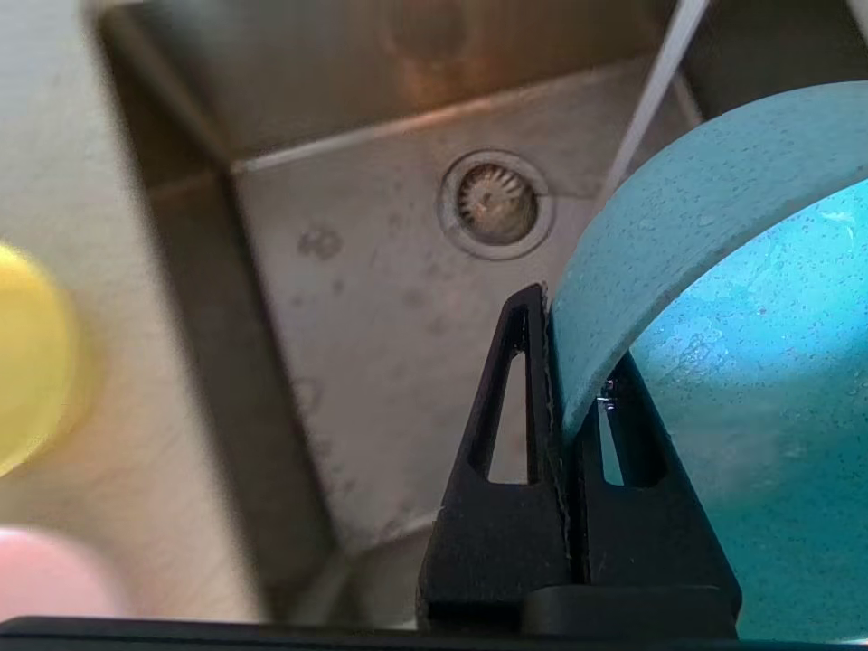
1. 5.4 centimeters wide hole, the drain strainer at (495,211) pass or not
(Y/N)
N.
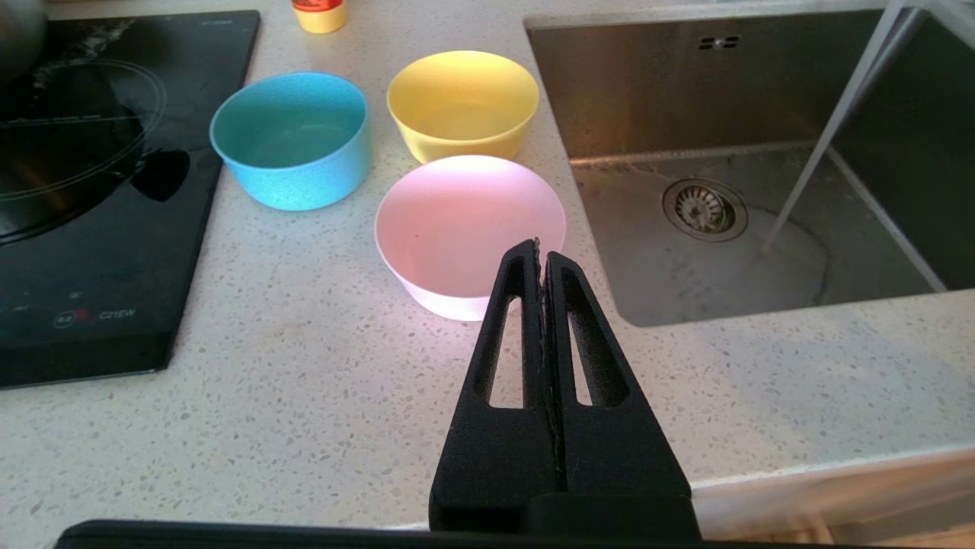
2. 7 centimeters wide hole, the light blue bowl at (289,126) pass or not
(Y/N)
N.
